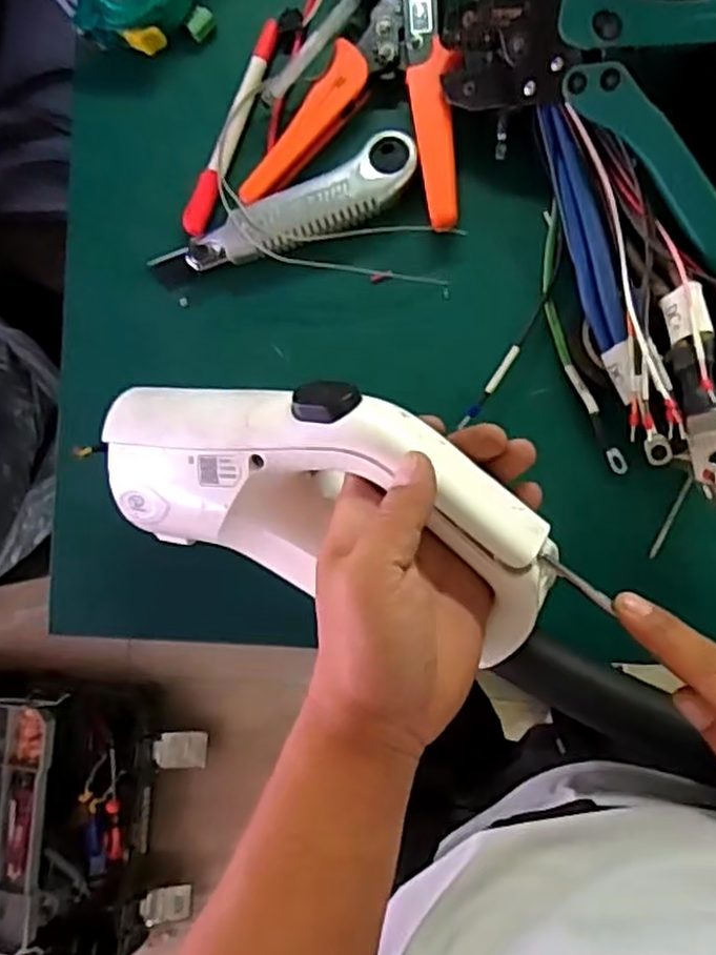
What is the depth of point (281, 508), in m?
0.331
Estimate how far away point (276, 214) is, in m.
0.448
